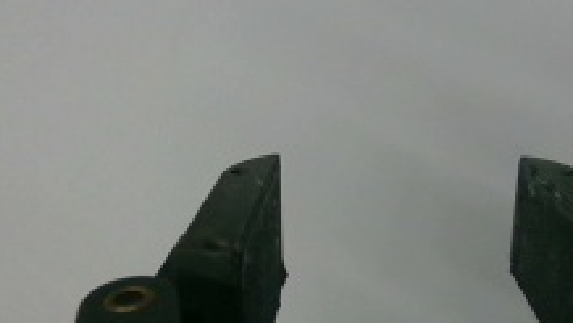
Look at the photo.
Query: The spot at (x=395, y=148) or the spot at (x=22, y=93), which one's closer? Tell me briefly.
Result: The closer one is the spot at (x=395, y=148).
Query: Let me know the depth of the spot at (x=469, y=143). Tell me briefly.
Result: The camera is 18.6 cm from the spot at (x=469, y=143).
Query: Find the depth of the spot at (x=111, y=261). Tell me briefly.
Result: Looks like 21.2 cm.
